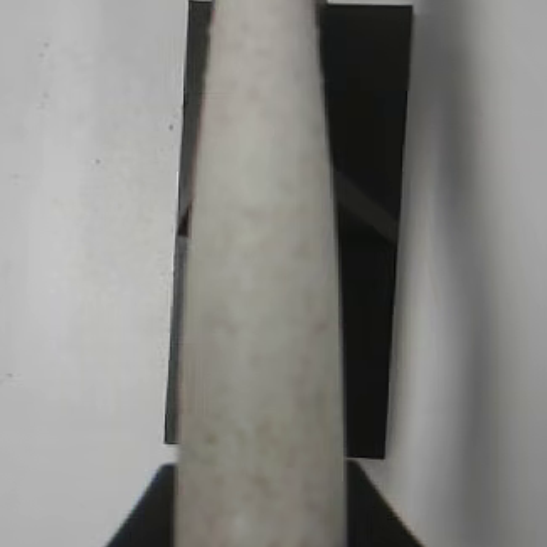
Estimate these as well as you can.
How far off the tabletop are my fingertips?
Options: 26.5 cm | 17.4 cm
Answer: 17.4 cm
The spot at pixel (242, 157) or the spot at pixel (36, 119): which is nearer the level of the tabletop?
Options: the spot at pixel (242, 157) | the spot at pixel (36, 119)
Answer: the spot at pixel (36, 119)
